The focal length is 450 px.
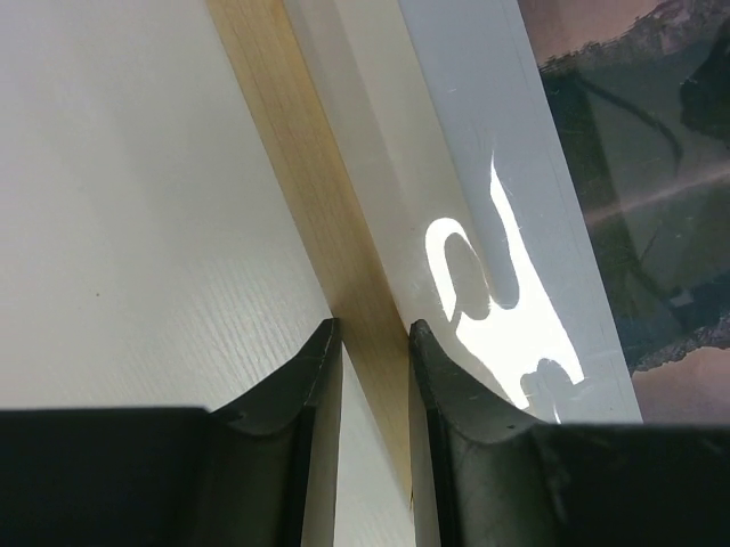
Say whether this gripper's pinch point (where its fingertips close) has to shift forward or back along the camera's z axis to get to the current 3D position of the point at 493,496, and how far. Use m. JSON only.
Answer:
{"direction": "back", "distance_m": 0.101}

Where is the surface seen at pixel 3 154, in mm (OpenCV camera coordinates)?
(-145, -47, 174)

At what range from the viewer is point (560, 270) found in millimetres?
163

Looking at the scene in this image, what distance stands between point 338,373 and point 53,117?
0.490 ft

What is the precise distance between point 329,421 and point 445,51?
4.91 inches

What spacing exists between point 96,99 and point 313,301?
0.364ft

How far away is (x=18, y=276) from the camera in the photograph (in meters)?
0.18

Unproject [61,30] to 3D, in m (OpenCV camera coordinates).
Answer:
(-0.113, -0.089, 0.161)

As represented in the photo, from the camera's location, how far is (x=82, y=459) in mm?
31

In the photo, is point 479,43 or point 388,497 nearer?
point 479,43

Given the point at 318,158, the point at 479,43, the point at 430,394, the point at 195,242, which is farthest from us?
the point at 195,242

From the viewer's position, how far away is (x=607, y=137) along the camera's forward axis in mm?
152

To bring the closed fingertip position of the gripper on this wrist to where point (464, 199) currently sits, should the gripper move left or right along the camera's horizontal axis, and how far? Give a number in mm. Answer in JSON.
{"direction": "right", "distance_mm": 33}

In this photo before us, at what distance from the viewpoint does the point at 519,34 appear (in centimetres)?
14.7

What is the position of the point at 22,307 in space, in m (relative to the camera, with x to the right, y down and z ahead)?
(-0.149, 0.014, 0.189)

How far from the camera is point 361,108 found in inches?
6.19

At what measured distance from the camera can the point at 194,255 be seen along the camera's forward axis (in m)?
0.18

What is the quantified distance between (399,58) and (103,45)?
0.11 metres

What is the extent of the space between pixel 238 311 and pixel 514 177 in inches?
4.62

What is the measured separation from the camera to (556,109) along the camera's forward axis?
0.496ft

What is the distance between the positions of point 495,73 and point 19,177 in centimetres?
18.6

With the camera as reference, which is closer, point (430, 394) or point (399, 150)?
point (430, 394)

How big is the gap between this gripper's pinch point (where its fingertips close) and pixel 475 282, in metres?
0.04

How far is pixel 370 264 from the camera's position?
0.13 meters

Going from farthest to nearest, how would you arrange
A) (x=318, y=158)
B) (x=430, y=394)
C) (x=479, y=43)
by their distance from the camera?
(x=479, y=43) → (x=318, y=158) → (x=430, y=394)

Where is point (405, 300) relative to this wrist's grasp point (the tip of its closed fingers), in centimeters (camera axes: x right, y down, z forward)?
(1.2, -0.9, 2.2)

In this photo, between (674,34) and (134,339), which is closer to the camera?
(674,34)
